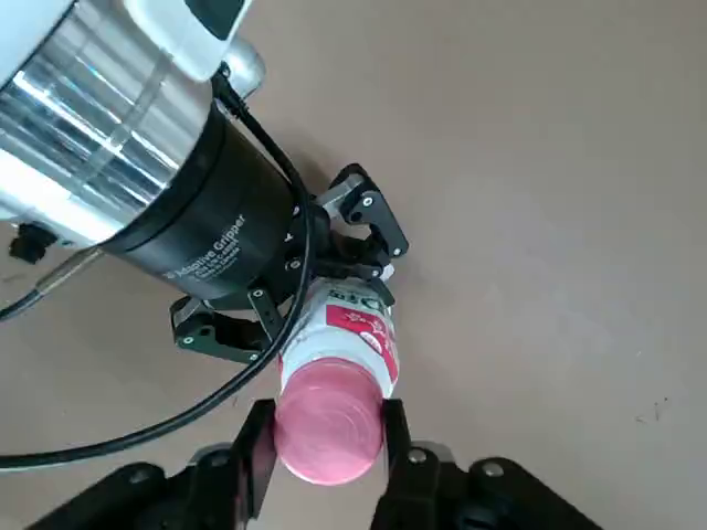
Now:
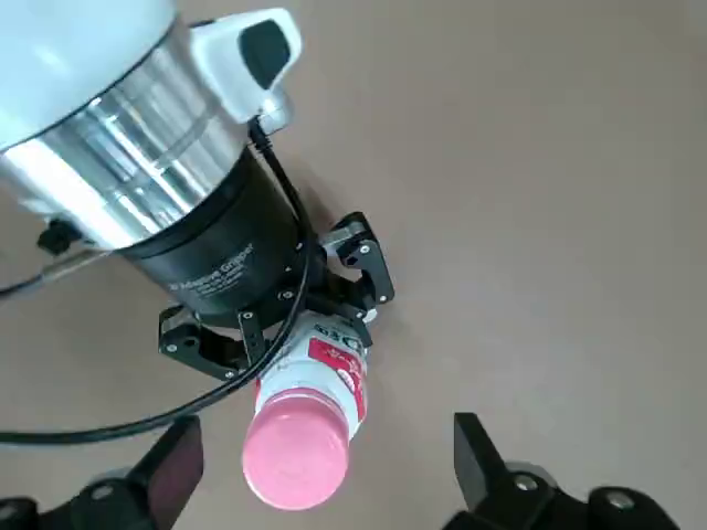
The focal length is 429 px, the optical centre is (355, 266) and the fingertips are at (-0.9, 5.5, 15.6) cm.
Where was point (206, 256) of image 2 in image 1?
[195, 237]
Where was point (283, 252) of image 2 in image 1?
[279, 219]
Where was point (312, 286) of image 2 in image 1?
[318, 251]
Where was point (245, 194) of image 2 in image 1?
[223, 161]
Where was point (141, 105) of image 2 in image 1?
[77, 71]
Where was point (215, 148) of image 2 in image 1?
[177, 112]
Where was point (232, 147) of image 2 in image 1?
[196, 109]
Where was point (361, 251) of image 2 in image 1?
[364, 203]
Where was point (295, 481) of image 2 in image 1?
[331, 455]
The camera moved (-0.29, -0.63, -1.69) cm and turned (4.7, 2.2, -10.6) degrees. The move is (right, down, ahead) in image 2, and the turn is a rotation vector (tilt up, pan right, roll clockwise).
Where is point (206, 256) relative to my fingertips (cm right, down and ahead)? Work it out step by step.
Same point in image 1: (195, 237)
Lens distortion: small
Without the rotation = (195, 237) rotated by (-4.7, -2.2, 10.6) degrees = (182, 241)
Shift in x = 182 − 206 = -24 px
Pixels from centre = 182 − 355 = -173 px
Depth = (focal length × move right − pixels from centre × move ahead) ÷ shift = (429 × (-0.29) − (-173) × (-1.69)) ÷ (-24) = (-124.41 − 292.37) ÷ (-24) = -416.78 ÷ (-24) = 17.4 cm
Right of the camera = (x − centre x) × depth ÷ focal length = (206 − 355) × 17.4 ÷ 429 = -6.0 cm
Down from the camera = (y − centre y) × depth ÷ focal length = (256 − 266) × 17.4 ÷ 429 = -0.4 cm
Offset = (right, down, depth) − fingertips = (-6.0, -0.4, 17.4) − (-0.9, 5.5, 15.6) = (-5.1, -5.9, 1.8) cm
Between the fingers? no
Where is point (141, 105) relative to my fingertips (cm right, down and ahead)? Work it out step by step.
Same point in image 1: (77, 71)
Lens distortion: small
Without the rotation = (77, 71) rotated by (-4.7, -2.2, 10.6) degrees = (102, 60)
Shift in y = 60 − 105 = -45 px
Pixels from centre = 60 − 266 = -206 px
Depth = (focal length × move down − pixels from centre × move ahead) ÷ shift = (429 × (-0.63) − (-206) × (-1.69)) ÷ (-45) = (-270.27 − 348.14) ÷ (-45) = -618.41 ÷ (-45) = 13.7 cm
Right of the camera = (x − centre x) × depth ÷ focal length = (141 − 355) × 13.7 ÷ 429 = -6.8 cm
Down from the camera = (y − centre y) × depth ÷ focal length = (105 − 266) × 13.7 ÷ 429 = -5.1 cm
Offset = (right, down, depth) − fingertips = (-6.8, -5.1, 13.7) − (-0.9, 5.5, 15.6) = (-5.9, -10.6, -1.9) cm
Between the fingers? no
